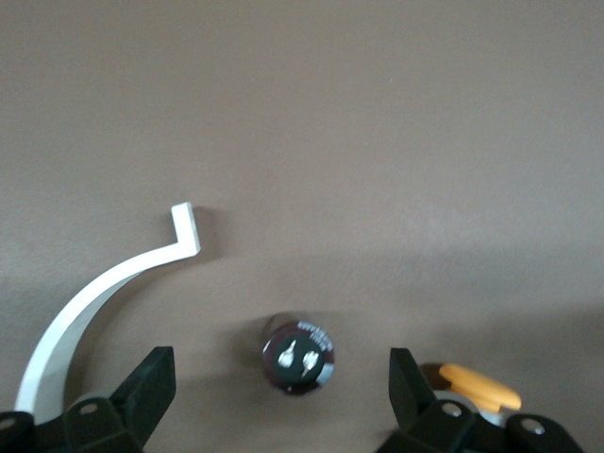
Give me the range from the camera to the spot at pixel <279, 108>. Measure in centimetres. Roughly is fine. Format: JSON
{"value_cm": 20}
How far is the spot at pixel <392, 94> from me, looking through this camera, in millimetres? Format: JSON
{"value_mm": 214}
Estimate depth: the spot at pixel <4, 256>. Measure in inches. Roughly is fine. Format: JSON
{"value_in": 7}
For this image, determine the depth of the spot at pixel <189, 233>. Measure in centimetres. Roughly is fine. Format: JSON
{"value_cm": 17}
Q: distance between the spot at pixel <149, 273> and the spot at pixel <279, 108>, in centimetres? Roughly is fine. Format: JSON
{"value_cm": 11}
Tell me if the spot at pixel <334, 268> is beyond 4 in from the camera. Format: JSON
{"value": true}
